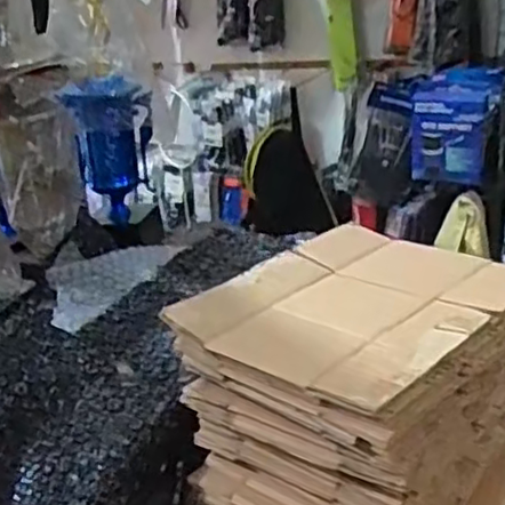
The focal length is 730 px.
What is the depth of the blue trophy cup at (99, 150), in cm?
82.3
